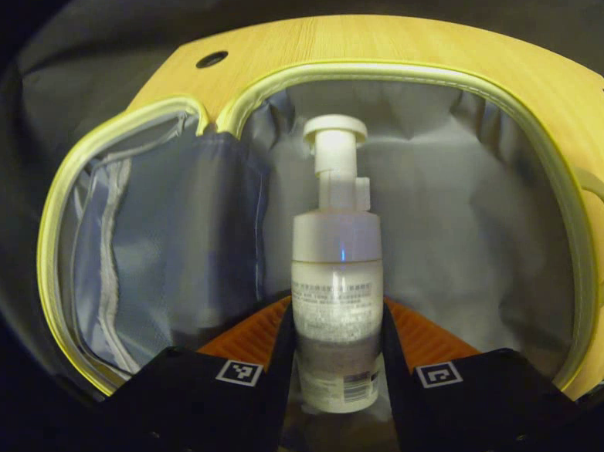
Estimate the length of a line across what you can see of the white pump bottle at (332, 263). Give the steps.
Real size: about 4.1 cm
Opposite edges: (292, 263), (381, 263)
Size in pixels = 381 - 292 = 89 px
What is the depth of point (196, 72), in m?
0.277
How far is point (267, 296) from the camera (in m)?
0.142
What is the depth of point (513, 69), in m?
0.262
